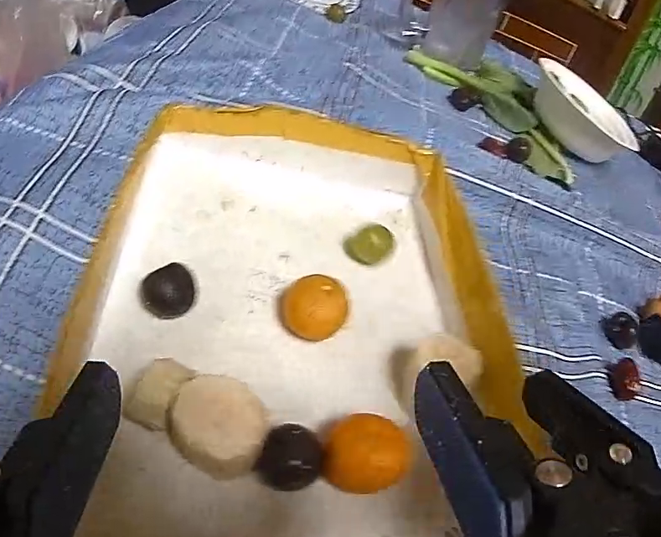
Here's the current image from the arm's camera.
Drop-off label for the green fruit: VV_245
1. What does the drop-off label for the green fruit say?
The drop-off label for the green fruit says VV_245.
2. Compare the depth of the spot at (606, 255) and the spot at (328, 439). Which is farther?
the spot at (606, 255)
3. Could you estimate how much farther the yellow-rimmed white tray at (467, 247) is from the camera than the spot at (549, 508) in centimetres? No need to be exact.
about 21 cm
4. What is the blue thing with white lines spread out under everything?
A tablecloth
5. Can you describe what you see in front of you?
A shallow white box with yellow edges sits on a blue cloth with white lines, holding orange, dark and green round items along with some pale, thick slices. My dark gripper fingers reach in from the bottom corners. Beyond the box are a white bowl, some leafy greens, a clear glass container and a few more small dark and red items.
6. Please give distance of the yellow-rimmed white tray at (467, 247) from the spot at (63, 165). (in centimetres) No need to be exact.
about 24 cm
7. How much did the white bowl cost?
I can't tell what the bowl cost from a photo.
